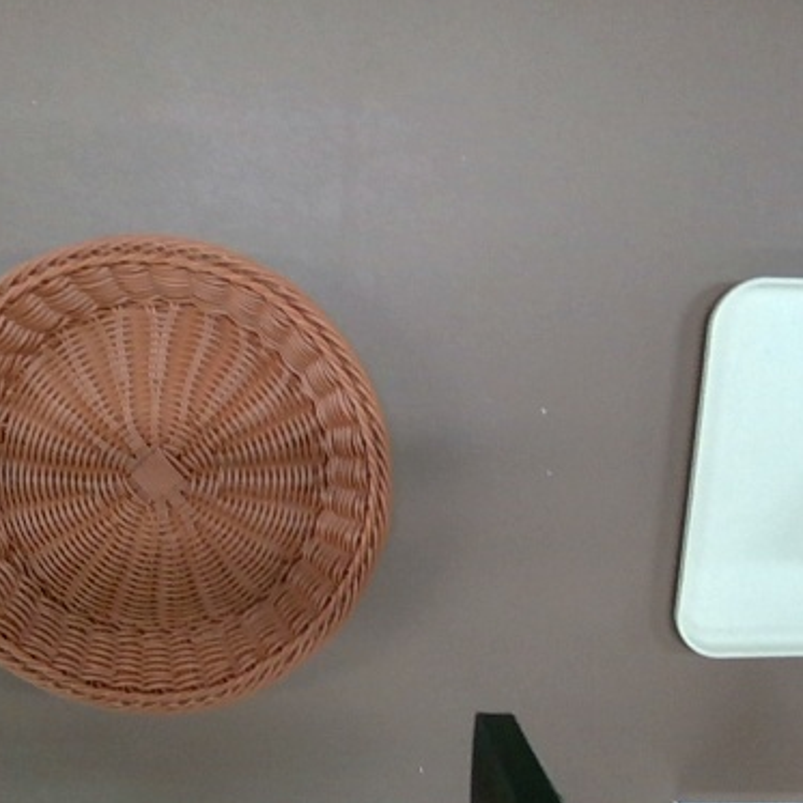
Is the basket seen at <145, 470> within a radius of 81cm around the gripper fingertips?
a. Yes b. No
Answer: a. Yes
